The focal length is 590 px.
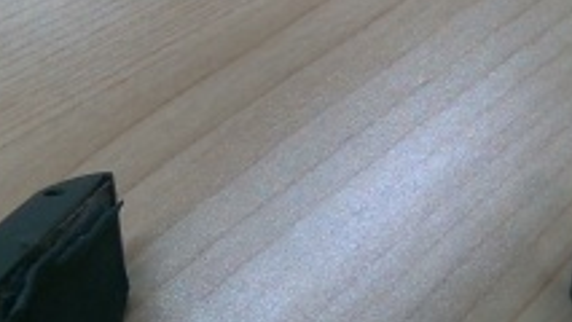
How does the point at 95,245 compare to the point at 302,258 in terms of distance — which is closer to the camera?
the point at 95,245

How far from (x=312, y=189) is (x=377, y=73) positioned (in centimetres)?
3.1

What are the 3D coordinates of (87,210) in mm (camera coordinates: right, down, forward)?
(-27, 7, 82)

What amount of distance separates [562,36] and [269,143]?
0.071 m

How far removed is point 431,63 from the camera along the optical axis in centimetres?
12.7

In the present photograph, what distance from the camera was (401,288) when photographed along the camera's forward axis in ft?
0.336

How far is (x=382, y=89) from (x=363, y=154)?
16mm

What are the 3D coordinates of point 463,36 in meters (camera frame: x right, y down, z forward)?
(0.040, -0.028, 0.131)

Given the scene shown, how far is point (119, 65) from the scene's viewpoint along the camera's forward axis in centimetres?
12.8

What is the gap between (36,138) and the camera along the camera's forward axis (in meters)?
0.120

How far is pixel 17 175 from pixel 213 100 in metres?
0.041

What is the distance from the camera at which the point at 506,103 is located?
0.400ft

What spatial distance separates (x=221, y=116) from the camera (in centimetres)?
12.1

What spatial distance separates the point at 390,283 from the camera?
103mm

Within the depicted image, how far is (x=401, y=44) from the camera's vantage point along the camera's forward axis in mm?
130

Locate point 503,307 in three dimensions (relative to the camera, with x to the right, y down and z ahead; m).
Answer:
(0.039, 0.026, 0.100)

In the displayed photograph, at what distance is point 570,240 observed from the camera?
0.106 meters

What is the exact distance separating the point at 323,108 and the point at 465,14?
42 mm

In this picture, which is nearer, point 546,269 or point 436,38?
point 546,269

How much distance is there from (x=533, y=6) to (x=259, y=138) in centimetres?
7.1

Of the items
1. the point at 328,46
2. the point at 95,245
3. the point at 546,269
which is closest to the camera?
the point at 95,245

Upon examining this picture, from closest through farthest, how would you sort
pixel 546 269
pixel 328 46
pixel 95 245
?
pixel 95 245 → pixel 546 269 → pixel 328 46
